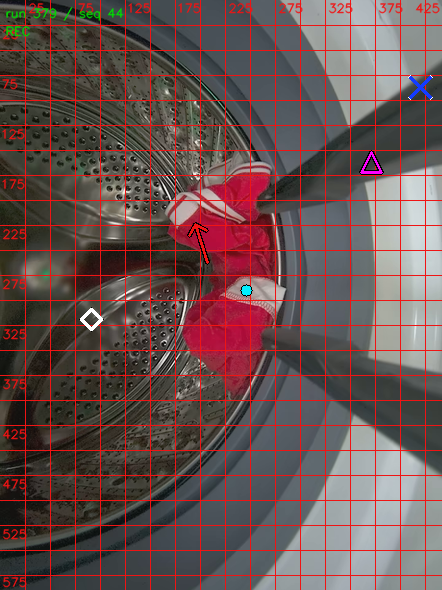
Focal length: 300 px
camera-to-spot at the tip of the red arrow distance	0.261 m
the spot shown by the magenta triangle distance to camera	0.063 m
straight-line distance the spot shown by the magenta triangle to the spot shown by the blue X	0.016 m
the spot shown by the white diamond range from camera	0.444 m
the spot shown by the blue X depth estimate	0.050 m
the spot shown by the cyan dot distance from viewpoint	0.255 m
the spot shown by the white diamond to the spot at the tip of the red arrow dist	0.267 m
